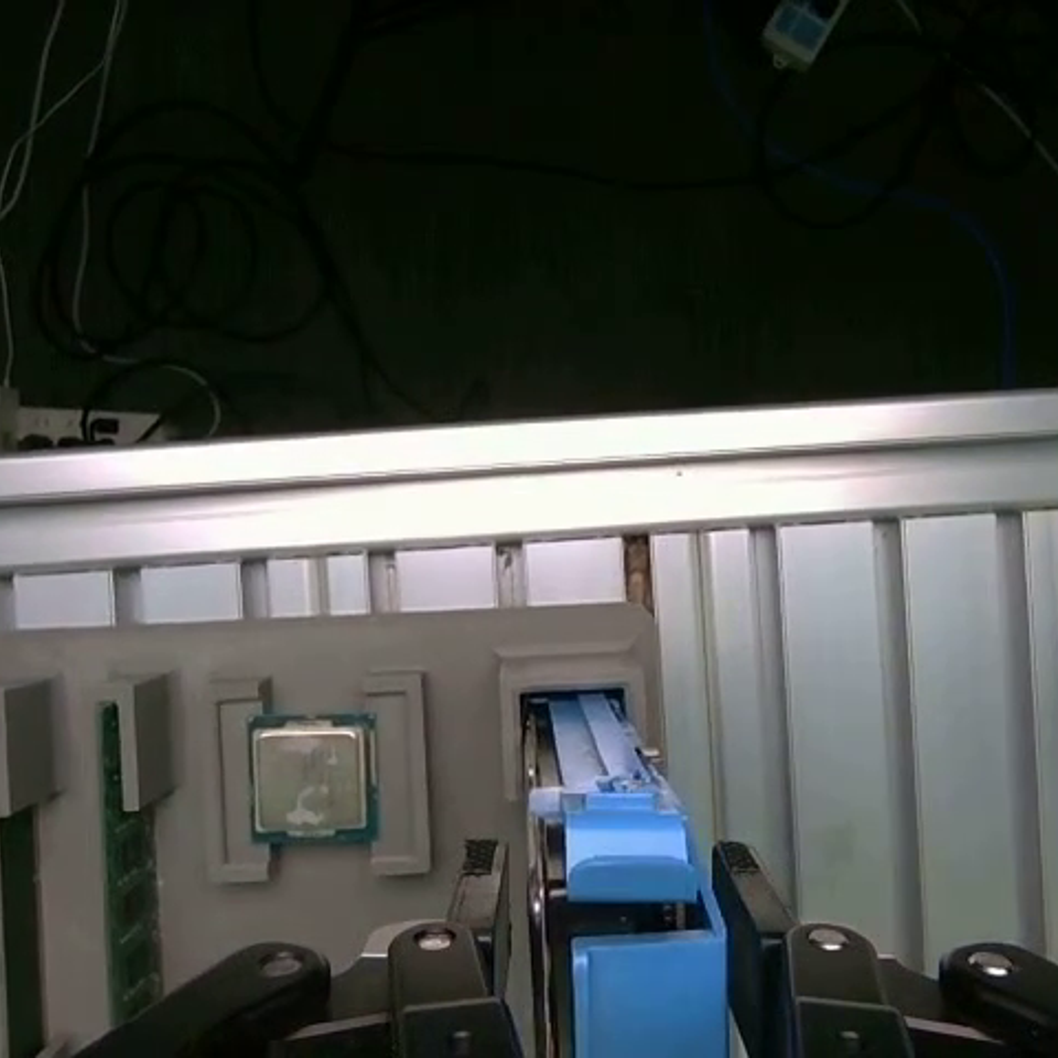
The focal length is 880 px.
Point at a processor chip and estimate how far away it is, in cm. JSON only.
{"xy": [314, 776], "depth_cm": 25.0}
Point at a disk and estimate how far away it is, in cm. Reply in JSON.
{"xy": [596, 752], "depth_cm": 17.7}
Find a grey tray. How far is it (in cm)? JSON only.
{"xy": [80, 664], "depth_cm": 26.1}
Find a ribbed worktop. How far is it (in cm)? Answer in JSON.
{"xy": [959, 664], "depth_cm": 27.4}
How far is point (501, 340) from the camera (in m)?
1.08
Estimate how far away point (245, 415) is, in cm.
108.7
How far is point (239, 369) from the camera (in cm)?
108.7
